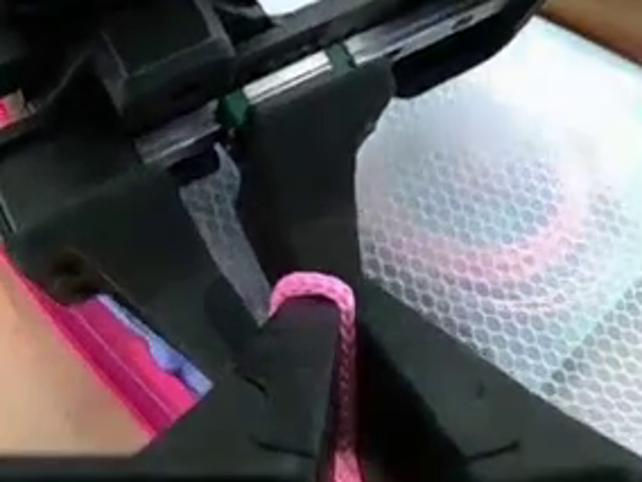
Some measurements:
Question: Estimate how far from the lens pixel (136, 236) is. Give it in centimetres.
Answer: 12.7 centimetres

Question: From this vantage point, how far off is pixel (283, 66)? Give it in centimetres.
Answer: 14.2 centimetres

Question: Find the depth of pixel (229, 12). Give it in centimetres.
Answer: 13.7 centimetres

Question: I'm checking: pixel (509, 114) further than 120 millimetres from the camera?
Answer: yep

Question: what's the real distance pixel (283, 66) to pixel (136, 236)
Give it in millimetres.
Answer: 44 millimetres

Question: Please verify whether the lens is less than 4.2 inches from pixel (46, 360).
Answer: nope

